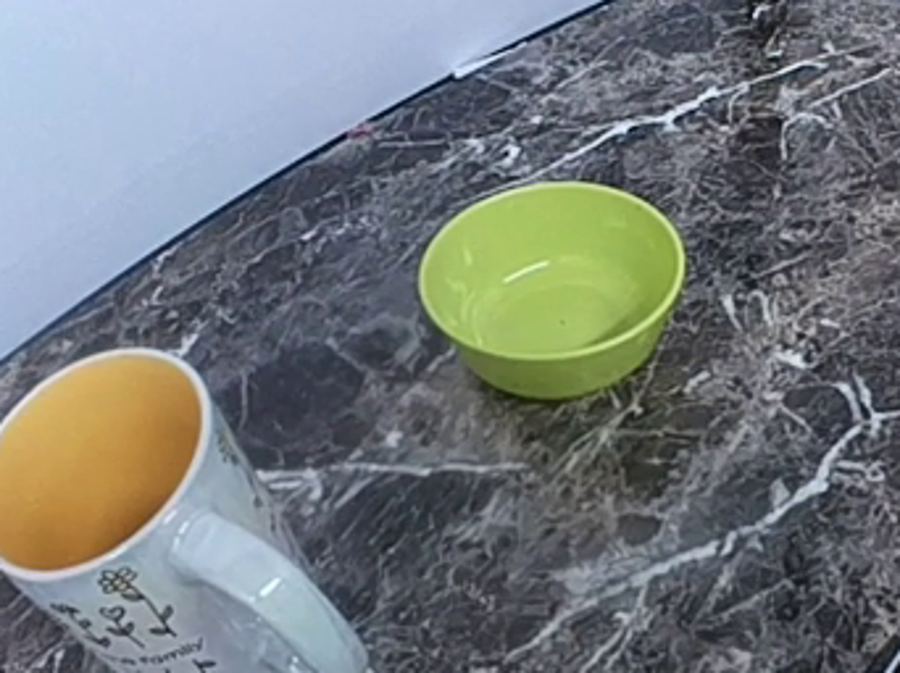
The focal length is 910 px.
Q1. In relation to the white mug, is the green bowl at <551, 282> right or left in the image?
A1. right

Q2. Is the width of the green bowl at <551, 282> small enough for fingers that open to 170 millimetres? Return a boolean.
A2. true

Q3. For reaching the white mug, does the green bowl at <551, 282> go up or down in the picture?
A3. down

